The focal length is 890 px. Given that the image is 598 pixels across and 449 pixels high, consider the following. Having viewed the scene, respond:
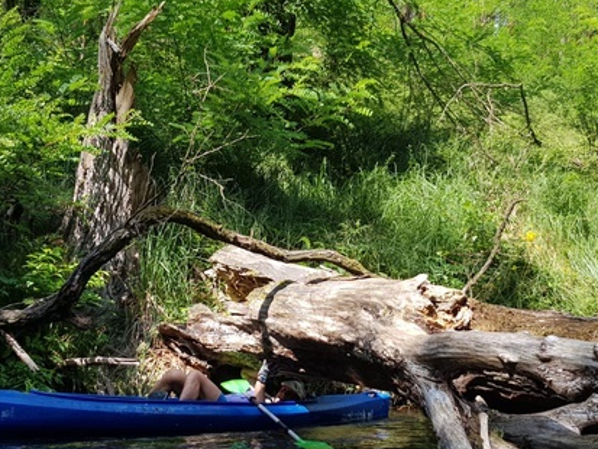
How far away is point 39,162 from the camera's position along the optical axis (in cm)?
818

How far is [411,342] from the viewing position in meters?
6.07

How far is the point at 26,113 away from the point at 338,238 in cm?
342

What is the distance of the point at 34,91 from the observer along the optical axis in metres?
9.21

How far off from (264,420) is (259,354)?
22.1 inches

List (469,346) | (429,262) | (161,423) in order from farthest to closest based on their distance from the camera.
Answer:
1. (429,262)
2. (161,423)
3. (469,346)

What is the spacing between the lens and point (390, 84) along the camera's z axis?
40.9 ft

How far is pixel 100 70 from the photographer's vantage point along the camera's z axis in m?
8.56

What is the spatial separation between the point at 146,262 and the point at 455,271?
10.1 feet

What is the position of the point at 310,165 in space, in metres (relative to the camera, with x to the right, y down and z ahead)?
(0.15, -0.75, 11.44)

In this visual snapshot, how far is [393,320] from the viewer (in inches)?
250

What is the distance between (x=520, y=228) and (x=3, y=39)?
218 inches

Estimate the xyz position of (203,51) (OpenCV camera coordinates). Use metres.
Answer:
(-0.96, -1.76, 9.13)

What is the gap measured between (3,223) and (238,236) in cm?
237

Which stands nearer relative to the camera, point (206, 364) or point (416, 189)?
point (206, 364)

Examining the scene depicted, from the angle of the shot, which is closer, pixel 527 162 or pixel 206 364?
pixel 206 364

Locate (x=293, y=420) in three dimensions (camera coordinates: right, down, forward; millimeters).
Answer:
(-47, 1643, 7446)

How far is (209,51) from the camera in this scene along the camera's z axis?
9030 mm

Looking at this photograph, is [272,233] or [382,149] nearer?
[272,233]

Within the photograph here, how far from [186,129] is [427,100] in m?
4.75

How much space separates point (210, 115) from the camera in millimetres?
8959

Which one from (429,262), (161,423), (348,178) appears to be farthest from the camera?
(348,178)

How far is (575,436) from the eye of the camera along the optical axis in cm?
534
